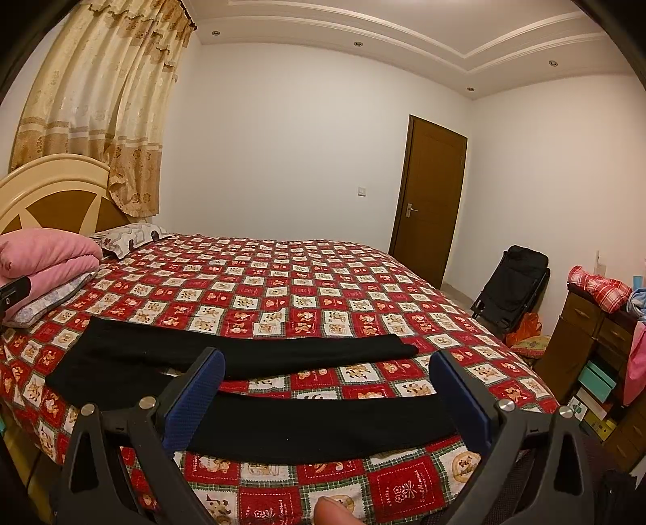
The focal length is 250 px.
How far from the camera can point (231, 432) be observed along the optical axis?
310mm

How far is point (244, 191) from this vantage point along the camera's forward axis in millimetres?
2286

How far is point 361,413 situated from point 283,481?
0.174m

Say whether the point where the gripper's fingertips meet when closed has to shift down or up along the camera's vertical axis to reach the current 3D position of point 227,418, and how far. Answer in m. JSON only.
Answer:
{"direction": "down", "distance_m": 0.190}

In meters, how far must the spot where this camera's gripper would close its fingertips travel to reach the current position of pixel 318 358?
0.412

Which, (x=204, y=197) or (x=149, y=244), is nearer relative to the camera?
(x=149, y=244)

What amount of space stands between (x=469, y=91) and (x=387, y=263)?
9.356 ft

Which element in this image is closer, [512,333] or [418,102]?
[512,333]

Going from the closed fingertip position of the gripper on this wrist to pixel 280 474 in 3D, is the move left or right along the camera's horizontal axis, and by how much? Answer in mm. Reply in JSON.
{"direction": "left", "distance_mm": 66}

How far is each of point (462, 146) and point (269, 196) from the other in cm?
247.3

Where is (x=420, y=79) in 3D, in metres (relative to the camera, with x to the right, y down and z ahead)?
(1.174, -2.435, 2.153)

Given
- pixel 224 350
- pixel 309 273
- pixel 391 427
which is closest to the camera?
pixel 391 427

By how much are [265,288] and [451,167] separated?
2830mm

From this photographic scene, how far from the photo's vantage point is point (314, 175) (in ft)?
7.835

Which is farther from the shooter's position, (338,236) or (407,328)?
(338,236)

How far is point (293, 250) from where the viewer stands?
1.482m

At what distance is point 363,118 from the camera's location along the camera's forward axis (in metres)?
2.262

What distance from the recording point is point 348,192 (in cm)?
252.2

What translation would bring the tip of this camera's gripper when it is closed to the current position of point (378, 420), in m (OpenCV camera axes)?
(0.085, 0.197, 0.222)

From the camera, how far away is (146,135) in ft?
4.062

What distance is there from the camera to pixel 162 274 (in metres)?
0.837

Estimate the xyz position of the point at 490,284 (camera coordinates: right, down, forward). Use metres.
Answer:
(1.639, 0.067, 2.075)

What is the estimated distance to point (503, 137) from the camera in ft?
6.371

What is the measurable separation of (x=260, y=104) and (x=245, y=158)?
24.29 inches

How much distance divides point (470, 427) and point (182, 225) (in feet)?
8.968

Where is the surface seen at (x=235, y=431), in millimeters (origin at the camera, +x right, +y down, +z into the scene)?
(-139, 239, 313)

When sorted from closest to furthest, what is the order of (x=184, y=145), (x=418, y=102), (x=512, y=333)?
(x=512, y=333) → (x=184, y=145) → (x=418, y=102)
